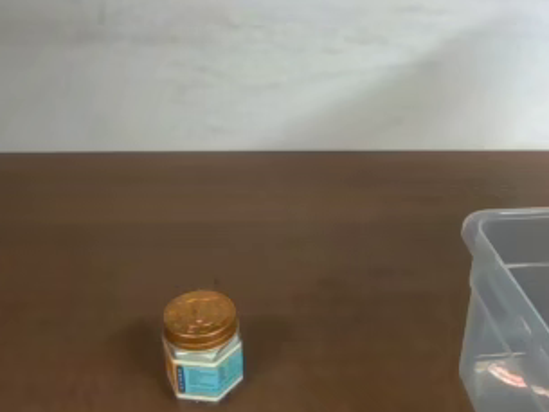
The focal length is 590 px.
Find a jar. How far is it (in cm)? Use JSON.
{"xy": [200, 315], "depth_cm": 30.9}
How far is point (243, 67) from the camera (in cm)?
58.7
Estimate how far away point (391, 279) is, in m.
0.426
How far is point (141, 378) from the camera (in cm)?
33.9
